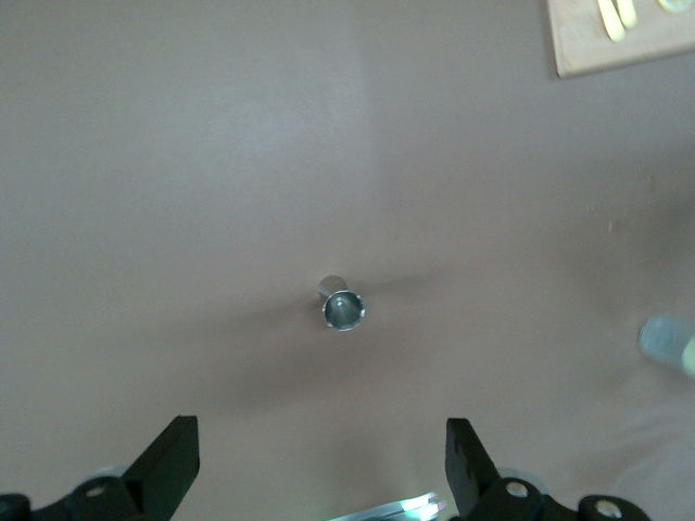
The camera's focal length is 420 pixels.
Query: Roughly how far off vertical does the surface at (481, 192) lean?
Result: around 90°
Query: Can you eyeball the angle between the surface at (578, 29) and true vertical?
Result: around 88°
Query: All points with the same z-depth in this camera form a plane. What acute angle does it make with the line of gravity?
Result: around 77°
